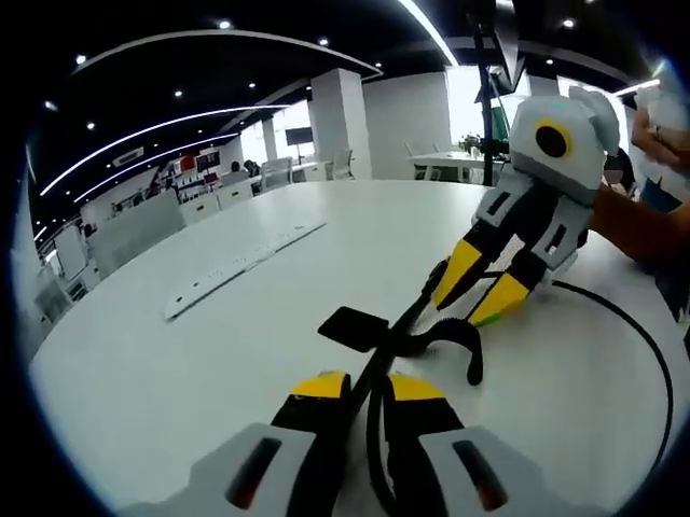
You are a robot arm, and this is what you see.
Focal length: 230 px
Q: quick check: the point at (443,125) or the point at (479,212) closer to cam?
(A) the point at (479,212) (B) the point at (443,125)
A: A
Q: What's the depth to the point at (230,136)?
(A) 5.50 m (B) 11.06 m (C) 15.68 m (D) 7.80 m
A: A
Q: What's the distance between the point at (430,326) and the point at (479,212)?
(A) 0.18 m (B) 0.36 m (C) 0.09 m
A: C
